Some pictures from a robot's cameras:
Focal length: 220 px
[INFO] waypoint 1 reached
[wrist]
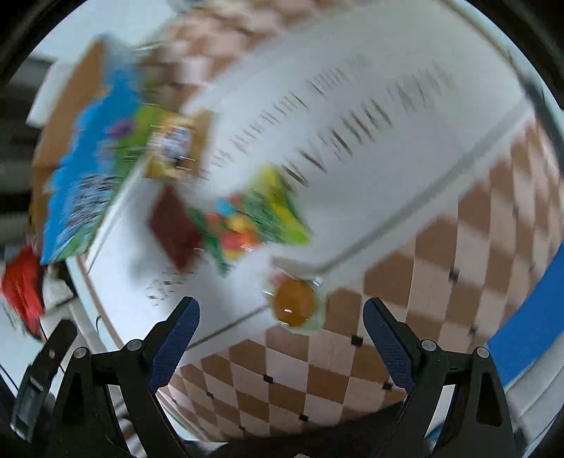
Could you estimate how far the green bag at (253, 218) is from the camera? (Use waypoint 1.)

209mm.

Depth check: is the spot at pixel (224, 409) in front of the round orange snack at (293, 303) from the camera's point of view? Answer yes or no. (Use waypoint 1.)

No.

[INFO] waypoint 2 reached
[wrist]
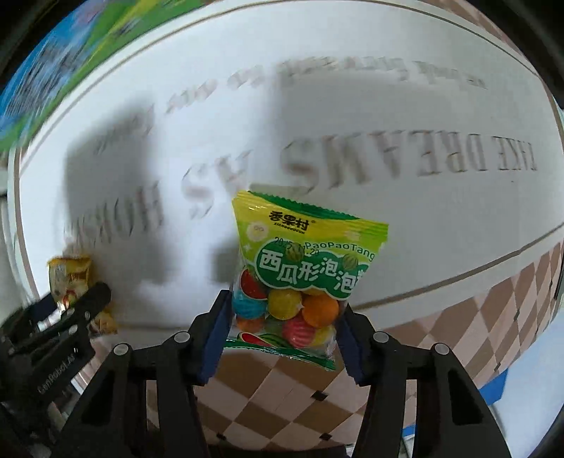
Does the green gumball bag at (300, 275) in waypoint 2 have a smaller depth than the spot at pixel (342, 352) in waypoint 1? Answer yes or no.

Yes.

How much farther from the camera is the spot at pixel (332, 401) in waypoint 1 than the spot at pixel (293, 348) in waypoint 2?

133mm.

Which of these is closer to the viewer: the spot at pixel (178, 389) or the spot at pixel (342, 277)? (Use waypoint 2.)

The spot at pixel (178, 389).

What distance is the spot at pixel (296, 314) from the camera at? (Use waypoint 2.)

88mm.

